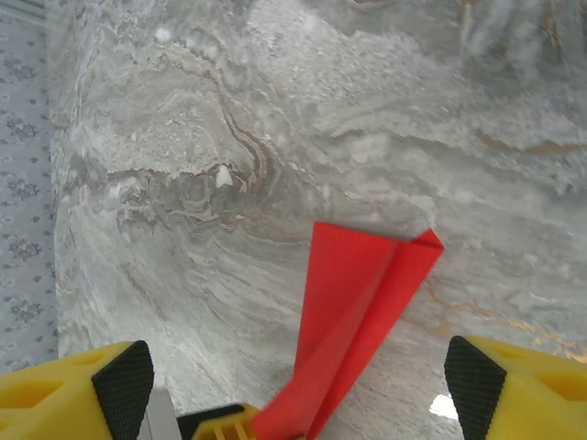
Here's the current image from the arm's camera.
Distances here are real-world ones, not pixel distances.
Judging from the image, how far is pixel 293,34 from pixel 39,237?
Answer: Approx. 68.7 cm.
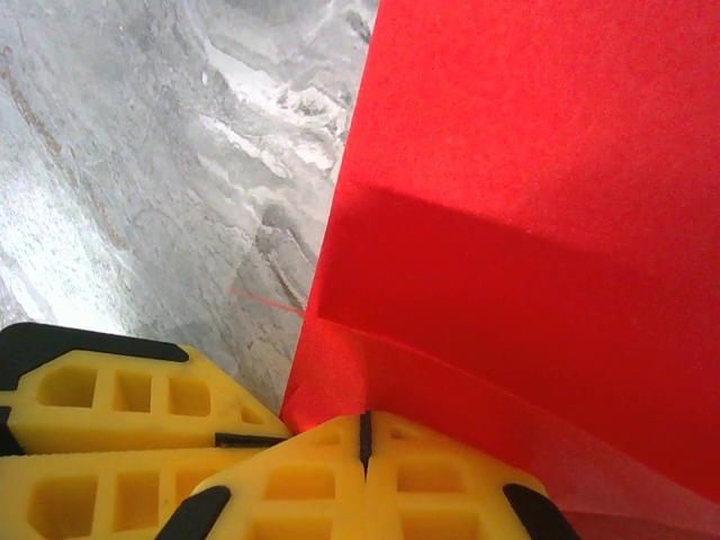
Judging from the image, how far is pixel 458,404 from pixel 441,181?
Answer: Approx. 4.0 cm.
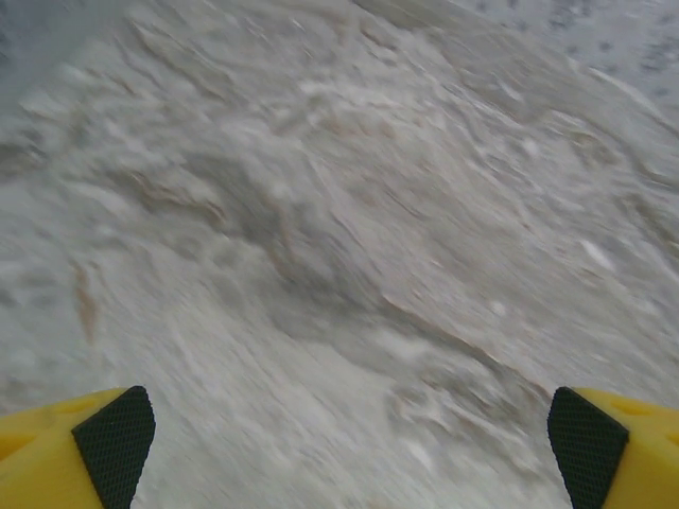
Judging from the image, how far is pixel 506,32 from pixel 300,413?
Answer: Approx. 45.0 cm.
